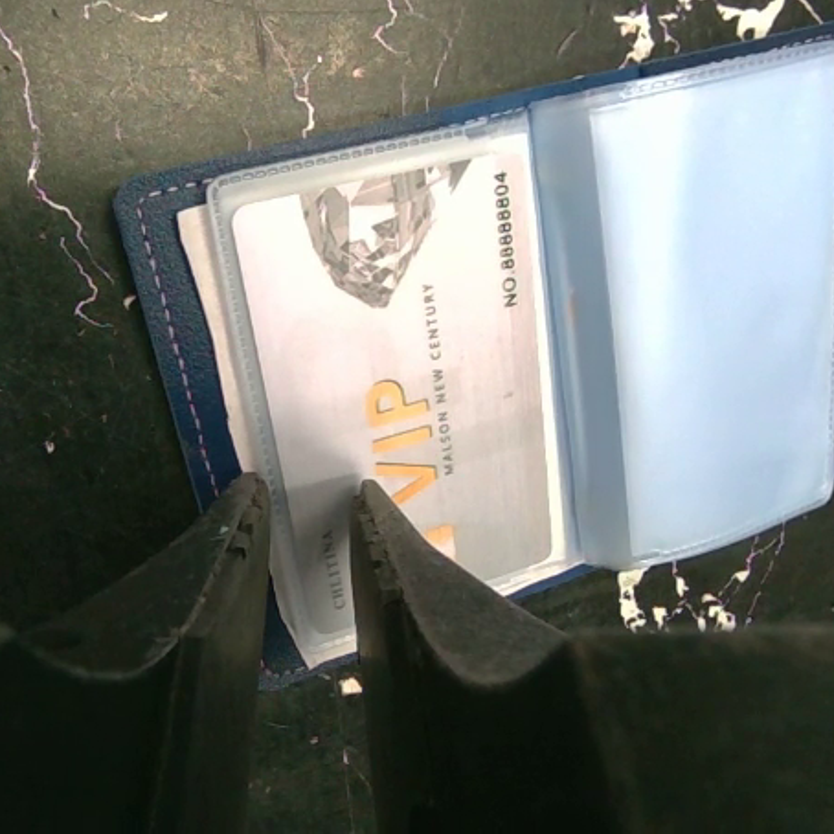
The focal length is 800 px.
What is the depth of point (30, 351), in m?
0.135
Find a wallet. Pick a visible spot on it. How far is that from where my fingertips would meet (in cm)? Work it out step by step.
Where the fingertips would meet: at (305, 495), depth ≈ 14.9 cm
Wallet: at (502, 302), depth ≈ 14.7 cm
Ahead = object depth − fingertip depth = 14.7 − 14.9 = -0.2 cm
Right of the fingertips ≈ 3.6 cm
Down from the fingertips ≈ -3.6 cm
Total distance = √(ahead² + right² + down²) = √((-0.2)² + 3.6² + (-3.6)²) = 5.1 cm
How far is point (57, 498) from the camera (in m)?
0.143
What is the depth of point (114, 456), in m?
0.144
